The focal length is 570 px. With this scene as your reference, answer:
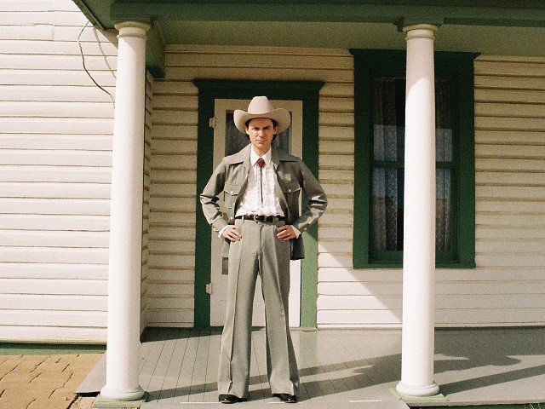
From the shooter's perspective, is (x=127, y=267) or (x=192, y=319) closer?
(x=127, y=267)

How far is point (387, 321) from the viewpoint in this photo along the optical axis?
5719 mm

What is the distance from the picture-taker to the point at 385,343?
206 inches

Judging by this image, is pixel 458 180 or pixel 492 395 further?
pixel 458 180

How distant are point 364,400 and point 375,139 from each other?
2.95 m

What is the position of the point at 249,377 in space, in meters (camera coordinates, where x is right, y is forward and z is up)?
(-0.17, 4.18, -1.27)

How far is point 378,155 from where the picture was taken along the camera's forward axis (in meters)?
5.87

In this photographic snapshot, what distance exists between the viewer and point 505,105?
5.93 meters

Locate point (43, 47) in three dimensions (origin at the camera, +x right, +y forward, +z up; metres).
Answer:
(-2.09, 5.18, 1.43)

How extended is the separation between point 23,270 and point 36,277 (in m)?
0.13

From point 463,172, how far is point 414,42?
2370 mm

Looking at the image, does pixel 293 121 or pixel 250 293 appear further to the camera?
pixel 293 121

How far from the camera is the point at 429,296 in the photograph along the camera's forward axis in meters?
3.82

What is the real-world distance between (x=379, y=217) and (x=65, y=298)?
3.13 meters

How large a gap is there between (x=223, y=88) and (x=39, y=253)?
2.33 metres

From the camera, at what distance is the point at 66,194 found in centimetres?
514

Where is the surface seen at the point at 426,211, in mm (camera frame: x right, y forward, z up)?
(1026, 3801, -48)

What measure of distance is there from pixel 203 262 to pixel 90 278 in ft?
3.56

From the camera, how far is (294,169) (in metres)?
3.87

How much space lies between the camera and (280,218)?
380 centimetres

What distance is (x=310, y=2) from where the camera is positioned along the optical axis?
3.81 m
